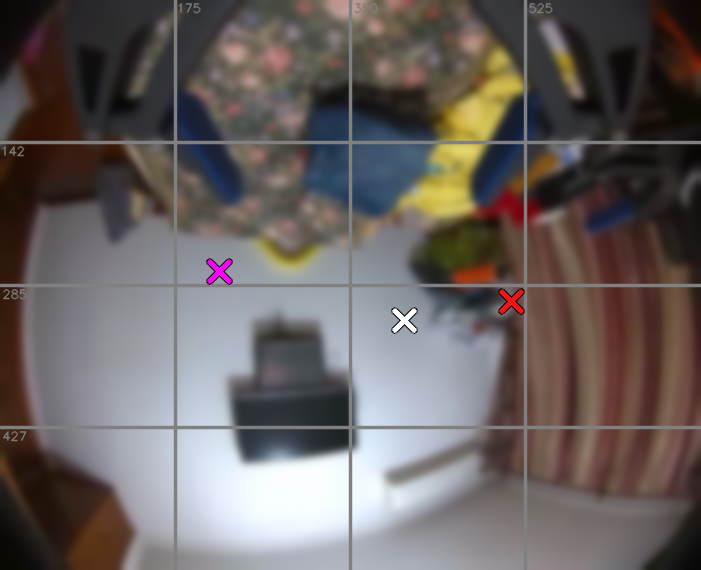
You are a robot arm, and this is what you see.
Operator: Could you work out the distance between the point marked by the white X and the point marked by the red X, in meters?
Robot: 0.87 m.
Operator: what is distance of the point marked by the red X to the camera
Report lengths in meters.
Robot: 1.87 m.
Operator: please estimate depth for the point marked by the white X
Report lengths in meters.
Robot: 1.87 m.
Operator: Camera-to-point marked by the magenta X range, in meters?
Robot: 1.47 m.
